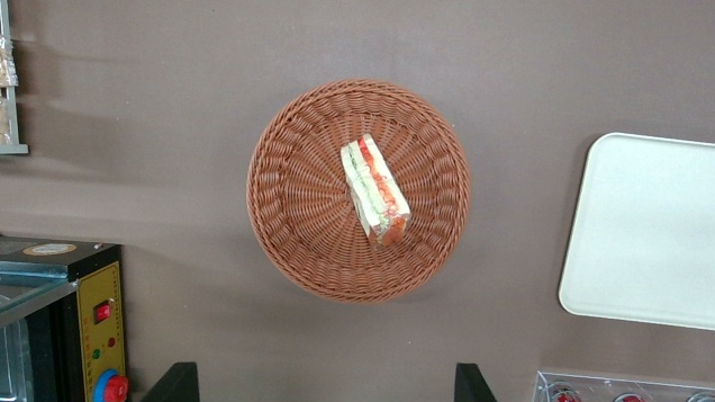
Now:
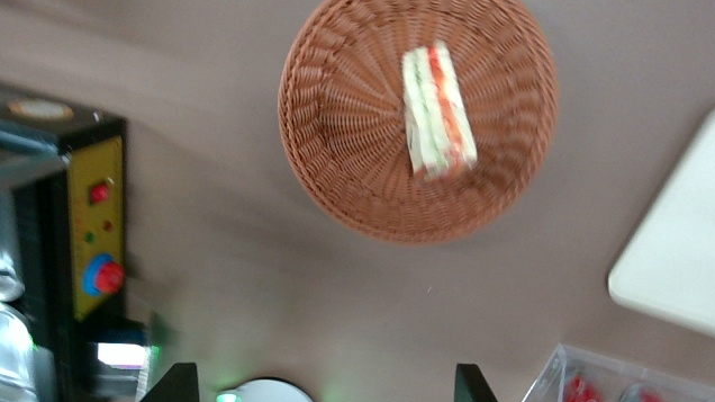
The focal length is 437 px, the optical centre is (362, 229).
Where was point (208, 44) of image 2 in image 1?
[184, 172]
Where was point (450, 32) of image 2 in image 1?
[372, 126]
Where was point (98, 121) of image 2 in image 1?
[98, 249]
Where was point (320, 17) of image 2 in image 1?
[270, 134]
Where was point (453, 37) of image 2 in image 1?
[376, 129]
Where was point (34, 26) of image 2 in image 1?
[41, 186]
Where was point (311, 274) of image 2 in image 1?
[302, 351]
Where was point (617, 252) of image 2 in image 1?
[560, 273]
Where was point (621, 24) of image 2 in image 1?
[499, 96]
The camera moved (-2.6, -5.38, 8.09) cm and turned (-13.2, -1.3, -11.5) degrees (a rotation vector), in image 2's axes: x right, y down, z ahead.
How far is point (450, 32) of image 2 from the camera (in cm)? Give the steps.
In image 1: (372, 126)
Lens distortion: small
With the camera's turn undone = (372, 126) rotated by (13.2, 1.3, 11.5) degrees = (416, 18)
Disparity in x = 416 - 450 = -34 px
Pixels from centre = 416 - 362 = 54 px
Depth = (focal length * move right - pixels from centre * move ahead) / disparity = (437 * (-2.6) - 54 * 8.09) / (-34) = (-1136.2 - 436.86) / (-34) = -1573.06 / (-34) = 46.3 cm
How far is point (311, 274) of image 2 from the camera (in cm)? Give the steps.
In image 1: (302, 351)
Lens distortion: small
With the camera's turn undone = (302, 351) rotated by (13.2, 1.3, 11.5) degrees = (301, 235)
Disparity in y = 235 - 274 = -39 px
Pixels from centre = 235 - 229 = 6 px
Depth = (focal length * move down - pixels from centre * move ahead) / disparity = (437 * (-5.38) - 6 * 8.09) / (-39) = (-2351.06 - 48.54) / (-39) = -2399.6 / (-39) = 61.5 cm
